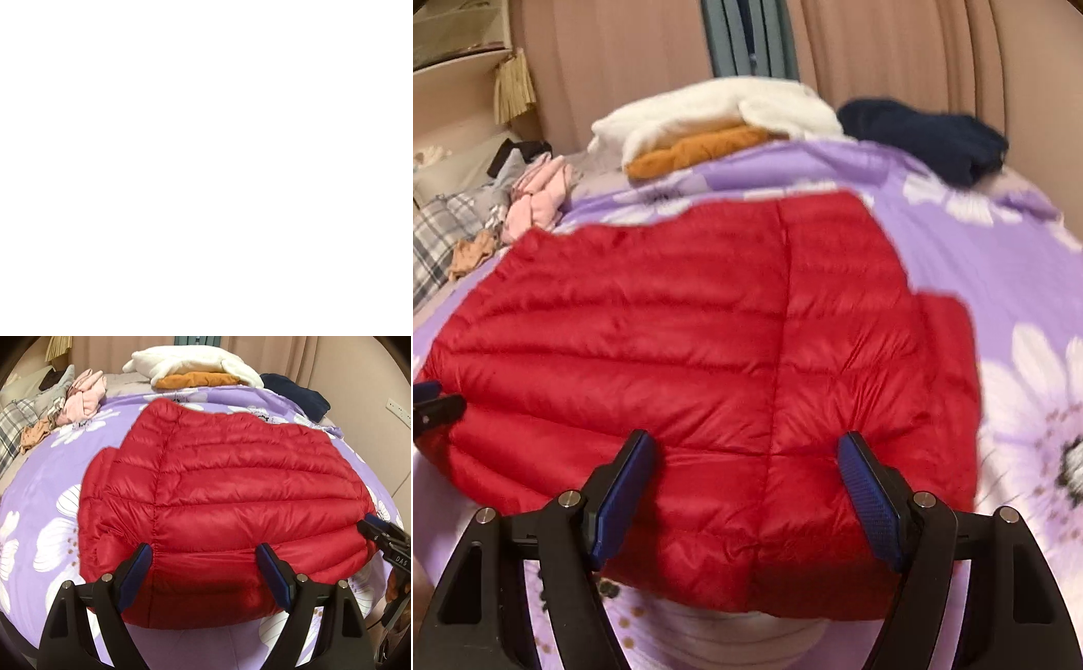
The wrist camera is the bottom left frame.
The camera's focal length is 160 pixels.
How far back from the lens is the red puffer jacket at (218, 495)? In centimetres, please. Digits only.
12.4
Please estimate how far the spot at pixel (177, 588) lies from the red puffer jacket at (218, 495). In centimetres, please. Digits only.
7.5
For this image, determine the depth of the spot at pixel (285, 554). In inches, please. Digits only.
4.2
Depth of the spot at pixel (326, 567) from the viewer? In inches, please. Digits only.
4.2
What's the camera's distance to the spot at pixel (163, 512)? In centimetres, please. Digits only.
11.8
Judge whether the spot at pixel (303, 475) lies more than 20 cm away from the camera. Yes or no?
No.
